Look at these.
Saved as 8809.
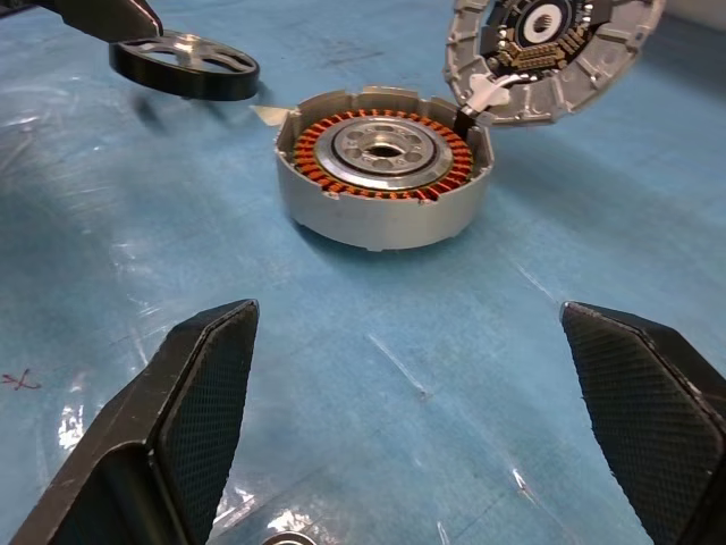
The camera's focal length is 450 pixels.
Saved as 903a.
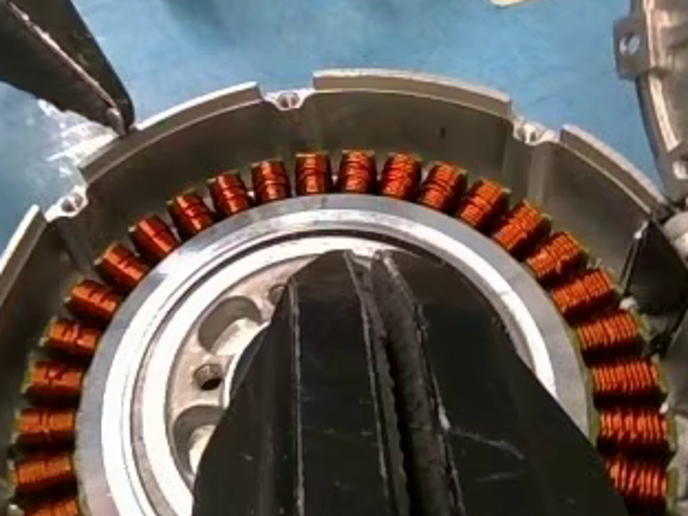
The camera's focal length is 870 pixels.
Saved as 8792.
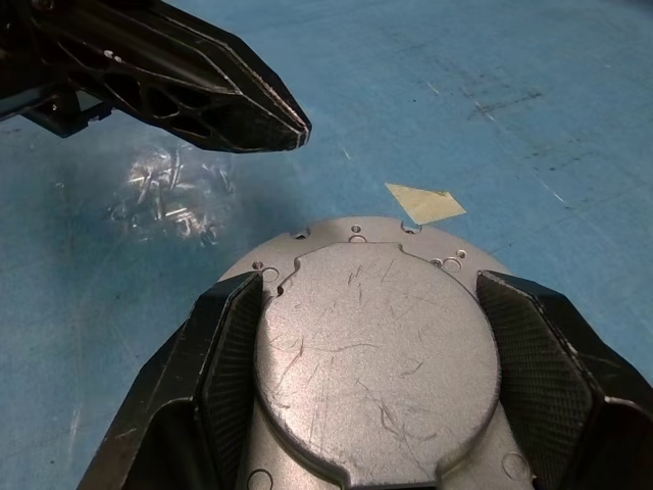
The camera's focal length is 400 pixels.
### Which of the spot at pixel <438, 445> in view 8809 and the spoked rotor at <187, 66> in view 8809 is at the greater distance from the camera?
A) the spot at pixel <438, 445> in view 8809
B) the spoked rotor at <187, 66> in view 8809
B)

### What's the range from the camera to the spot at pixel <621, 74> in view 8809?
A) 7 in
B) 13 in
A)

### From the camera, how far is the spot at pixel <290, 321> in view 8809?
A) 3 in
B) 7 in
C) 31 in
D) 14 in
B)

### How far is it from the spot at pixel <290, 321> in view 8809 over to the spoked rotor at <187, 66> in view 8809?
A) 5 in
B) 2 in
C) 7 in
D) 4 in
C)

